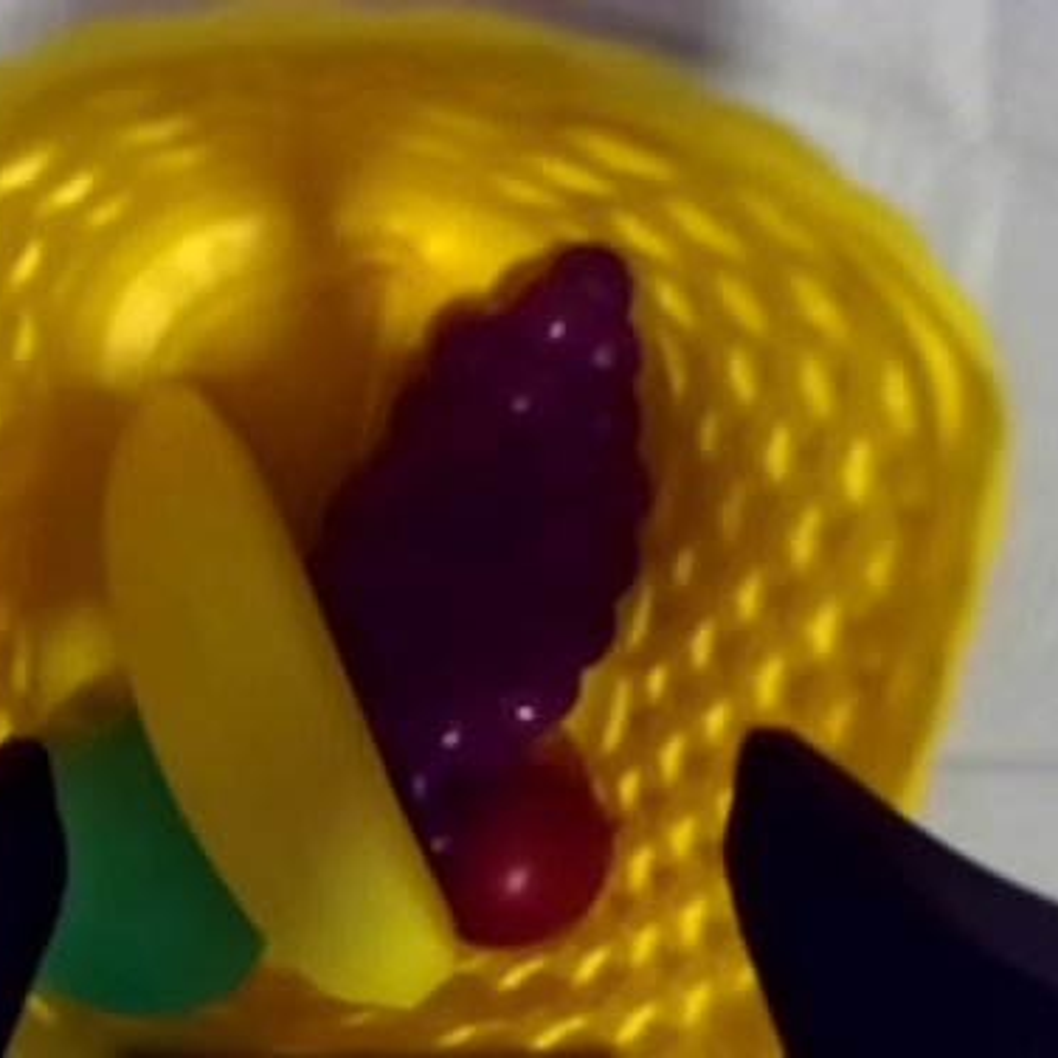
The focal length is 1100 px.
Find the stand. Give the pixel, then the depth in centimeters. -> I can't see the stand here.
Before I do anything, I need to know how wide the grapes at (507, 536) is. Answer in centimeters. -> Probably around 6 centimeters.
